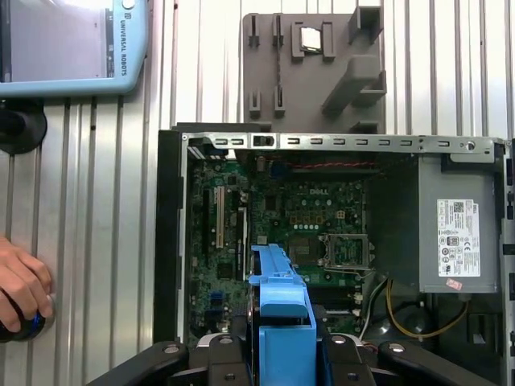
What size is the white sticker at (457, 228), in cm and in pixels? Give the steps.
Actual size ≈ 7.6 cm
Edge pixels: (457, 199), (459, 275)
Size in the image = √((459 - 457)² + (275 - 199)²) = 76 px
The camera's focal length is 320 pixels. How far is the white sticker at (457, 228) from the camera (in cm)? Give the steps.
Depth = focal length · actual size / size in the image = 320 · 7.6 / 76 = 32.0 cm
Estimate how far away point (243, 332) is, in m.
0.123
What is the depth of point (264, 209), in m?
0.456
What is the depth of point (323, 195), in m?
0.457
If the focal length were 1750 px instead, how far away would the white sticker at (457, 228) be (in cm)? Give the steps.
Depth = focal length · actual size / size in the image = 1750 · 7.6 / 76 = 175.0 cm
